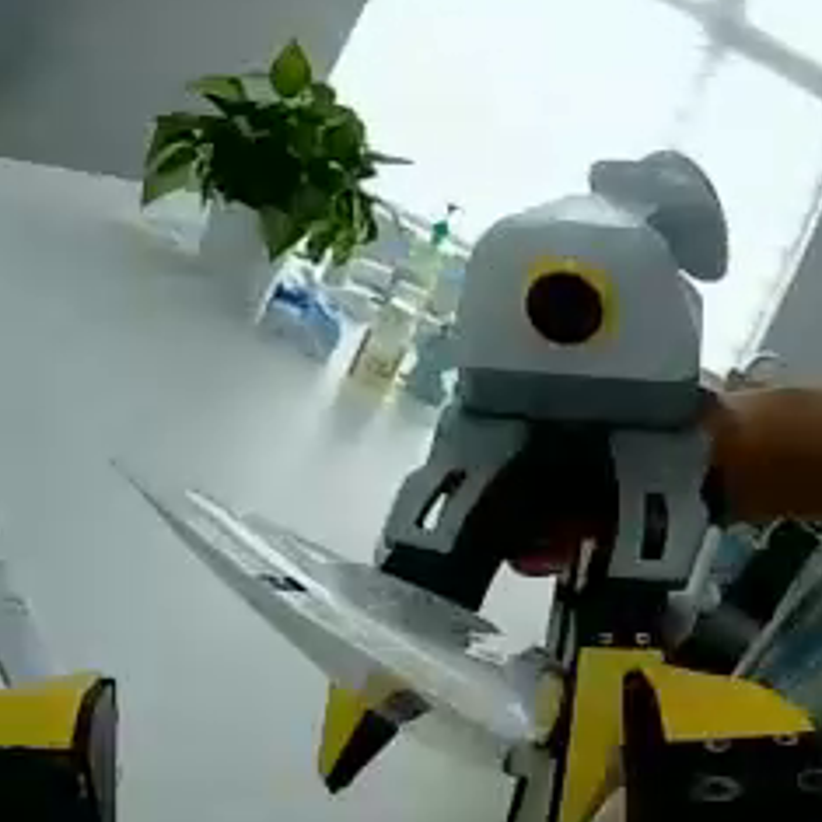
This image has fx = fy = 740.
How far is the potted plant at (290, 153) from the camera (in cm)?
113.6
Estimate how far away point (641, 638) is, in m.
0.155
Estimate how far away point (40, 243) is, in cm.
87.8
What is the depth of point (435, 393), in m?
1.004
